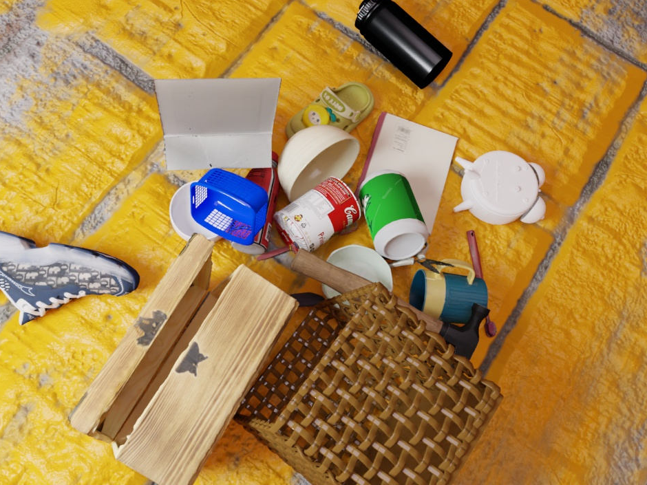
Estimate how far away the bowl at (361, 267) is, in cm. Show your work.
Opposite edges: (321, 284), (393, 284)
Physical size across the view ≈ 11.6 cm
Size in the image = 393 - 321 = 72 px
Focal length ≈ 630 px
Depth = focal length * physical size / size in the image = 630 * 11.6 / 72 = 101.5 cm
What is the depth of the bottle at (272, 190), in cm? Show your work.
Opposite edges: (273, 152), (250, 255)
Physical size across the view ≈ 17.6 cm
Size in the image = sqrt((273 - 250)^2 + (255 - 152)^2) = 106 px
Depth = focal length * physical size / size in the image = 630 * 17.6 / 106 = 104.6 cm
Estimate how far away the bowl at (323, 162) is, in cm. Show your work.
Opposite edges: (278, 177), (358, 141)
Physical size across the view ≈ 14.7 cm
Size in the image = sqrt((358 - 278)^2 + (177 - 141)^2) = 88 px
Depth = focal length * physical size / size in the image = 630 * 14.7 / 88 = 105.2 cm
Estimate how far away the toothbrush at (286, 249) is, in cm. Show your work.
Opposite edges: (257, 259), (358, 225)
Physical size across the view ≈ 18.0 cm
Size in the image = sqrt((358 - 257)^2 + (259 - 225)^2) = 107 px
Depth = focal length * physical size / size in the image = 630 * 18.0 / 107 = 106.0 cm
